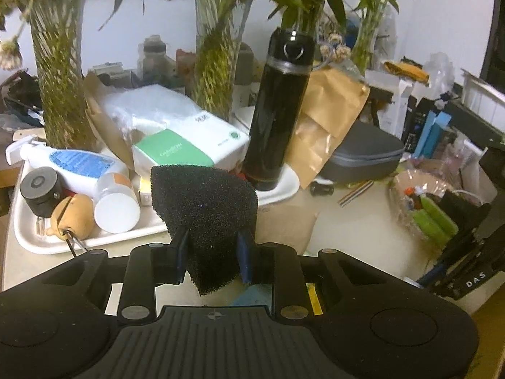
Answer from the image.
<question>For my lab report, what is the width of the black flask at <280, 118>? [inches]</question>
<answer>2.4 inches.</answer>
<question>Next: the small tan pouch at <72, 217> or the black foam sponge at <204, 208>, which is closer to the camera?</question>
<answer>The black foam sponge.</answer>
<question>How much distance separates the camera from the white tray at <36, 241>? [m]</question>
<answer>0.266 metres.</answer>
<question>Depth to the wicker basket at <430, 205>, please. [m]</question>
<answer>0.357 metres.</answer>
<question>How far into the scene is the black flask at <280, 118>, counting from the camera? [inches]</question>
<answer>13.8 inches.</answer>
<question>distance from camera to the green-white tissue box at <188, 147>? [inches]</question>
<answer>12.9 inches.</answer>
